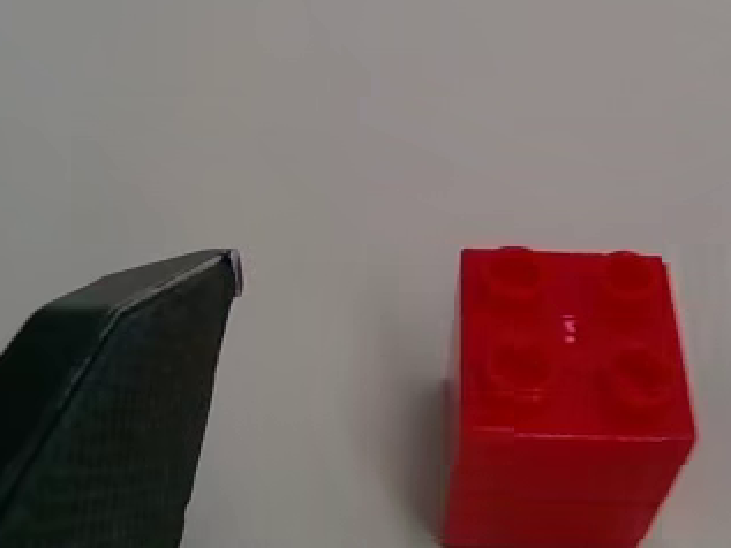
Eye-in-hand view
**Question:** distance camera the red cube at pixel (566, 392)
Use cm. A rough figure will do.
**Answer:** 12 cm.

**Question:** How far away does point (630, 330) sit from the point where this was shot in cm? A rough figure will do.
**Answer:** 13 cm.

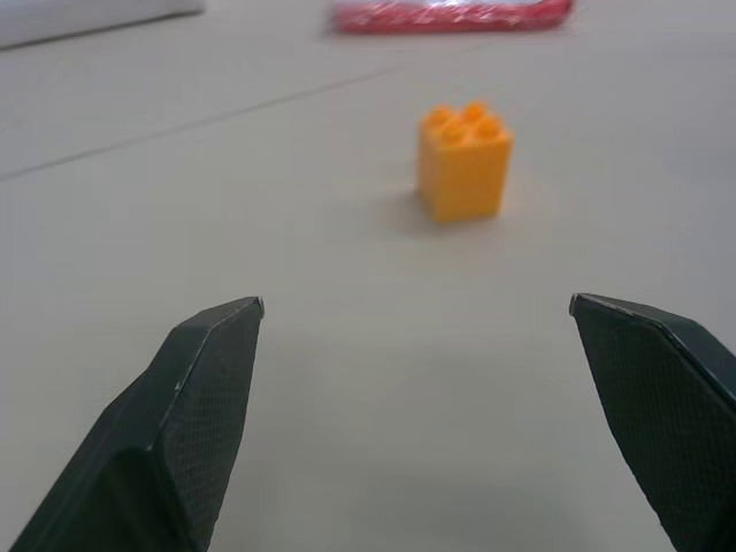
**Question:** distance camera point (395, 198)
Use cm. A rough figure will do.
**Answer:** 20 cm.

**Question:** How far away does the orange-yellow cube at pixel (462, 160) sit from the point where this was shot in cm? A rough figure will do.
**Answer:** 17 cm.

